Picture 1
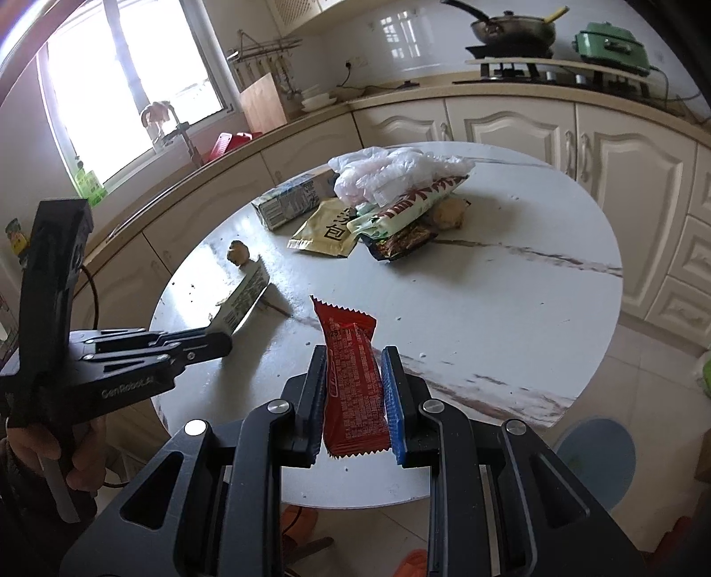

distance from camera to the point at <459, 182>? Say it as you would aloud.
Two hundred thirty-two millimetres.
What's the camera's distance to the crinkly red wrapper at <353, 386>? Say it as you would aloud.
One hundred four millimetres.
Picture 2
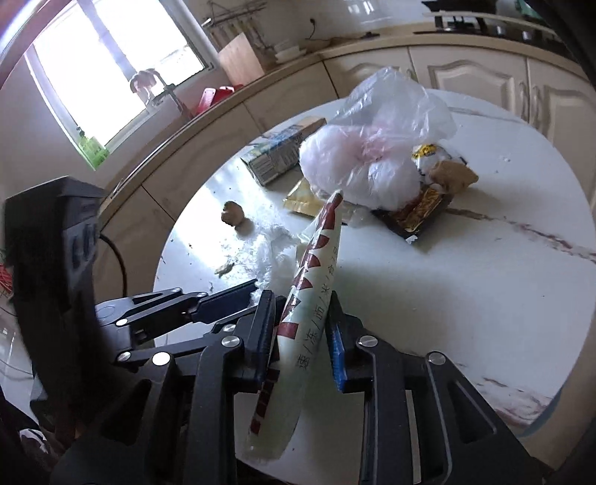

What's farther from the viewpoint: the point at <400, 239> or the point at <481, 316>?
The point at <400, 239>.
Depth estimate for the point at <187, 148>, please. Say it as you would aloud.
Six hundred nineteen millimetres.
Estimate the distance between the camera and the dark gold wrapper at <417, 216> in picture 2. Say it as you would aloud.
One hundred fifty-two millimetres.
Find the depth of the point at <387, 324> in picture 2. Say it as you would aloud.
One hundred twenty-five millimetres.
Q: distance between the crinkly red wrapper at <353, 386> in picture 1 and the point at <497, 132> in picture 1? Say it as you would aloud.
Eight hundred fifty-one millimetres.
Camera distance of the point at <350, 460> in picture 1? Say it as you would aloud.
One hundred seventeen millimetres.
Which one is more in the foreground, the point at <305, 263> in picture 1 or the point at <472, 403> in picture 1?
The point at <472, 403> in picture 1.
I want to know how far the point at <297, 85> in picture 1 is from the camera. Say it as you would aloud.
One thousand two hundred forty-one millimetres.
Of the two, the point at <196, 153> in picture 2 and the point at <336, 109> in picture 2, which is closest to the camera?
The point at <336, 109> in picture 2.
